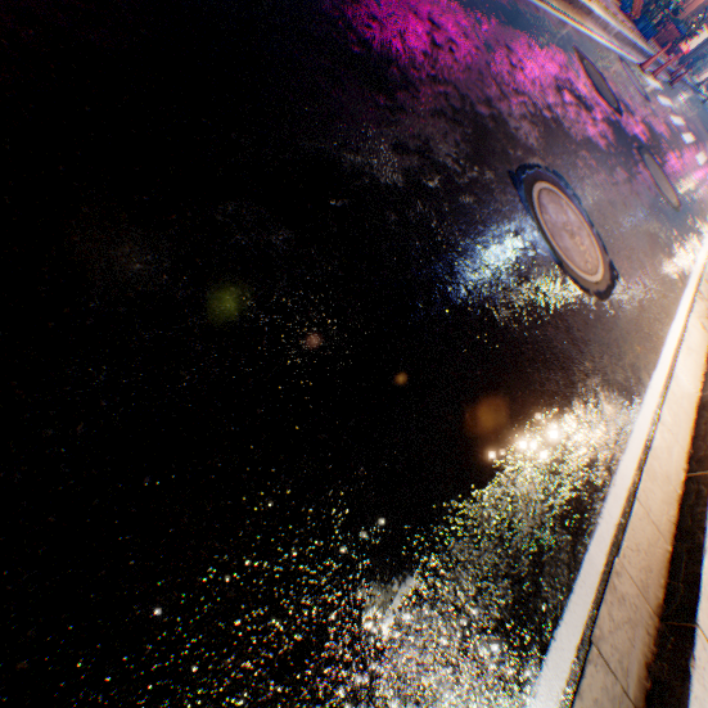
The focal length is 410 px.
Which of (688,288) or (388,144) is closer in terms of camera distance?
(388,144)

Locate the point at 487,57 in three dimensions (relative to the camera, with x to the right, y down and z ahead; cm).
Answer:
(140, -308, 430)

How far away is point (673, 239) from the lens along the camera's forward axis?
20.6ft

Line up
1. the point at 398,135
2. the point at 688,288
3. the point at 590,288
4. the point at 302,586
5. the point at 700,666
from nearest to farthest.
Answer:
the point at 302,586 < the point at 700,666 < the point at 398,135 < the point at 590,288 < the point at 688,288

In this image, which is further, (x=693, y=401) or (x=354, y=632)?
(x=693, y=401)

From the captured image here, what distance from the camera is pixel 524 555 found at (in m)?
1.81

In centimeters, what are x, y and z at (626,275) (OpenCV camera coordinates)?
(284, -81, 422)

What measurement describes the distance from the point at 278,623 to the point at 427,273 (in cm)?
172

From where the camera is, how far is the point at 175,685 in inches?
38.6

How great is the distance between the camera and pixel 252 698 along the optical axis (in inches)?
41.5

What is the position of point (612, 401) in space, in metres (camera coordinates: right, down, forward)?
(1.87, 0.35, 2.91)

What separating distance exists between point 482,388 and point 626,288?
297 centimetres

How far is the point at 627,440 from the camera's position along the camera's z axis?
2.82 m

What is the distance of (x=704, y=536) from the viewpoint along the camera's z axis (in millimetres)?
2459

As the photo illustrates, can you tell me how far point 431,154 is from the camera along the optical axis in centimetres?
276

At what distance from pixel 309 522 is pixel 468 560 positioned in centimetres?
74

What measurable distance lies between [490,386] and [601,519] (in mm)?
1031

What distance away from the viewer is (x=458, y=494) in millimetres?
1731

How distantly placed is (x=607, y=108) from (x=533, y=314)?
6.81 meters

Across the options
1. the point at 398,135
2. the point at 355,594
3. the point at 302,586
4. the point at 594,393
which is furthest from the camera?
the point at 594,393

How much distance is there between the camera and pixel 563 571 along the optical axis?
1.92 metres

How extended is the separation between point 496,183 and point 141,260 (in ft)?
9.13

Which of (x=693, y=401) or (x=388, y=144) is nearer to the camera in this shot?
(x=388, y=144)
